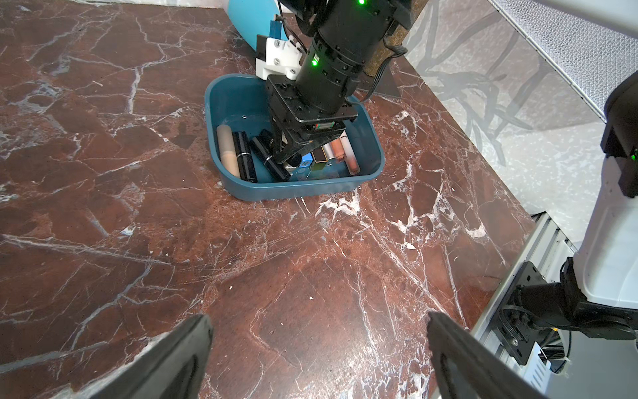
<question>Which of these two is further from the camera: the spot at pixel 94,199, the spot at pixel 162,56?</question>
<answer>The spot at pixel 162,56</answer>
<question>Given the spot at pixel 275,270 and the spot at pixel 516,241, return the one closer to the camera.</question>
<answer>The spot at pixel 275,270</answer>
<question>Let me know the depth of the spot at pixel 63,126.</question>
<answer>Around 26.1 cm</answer>
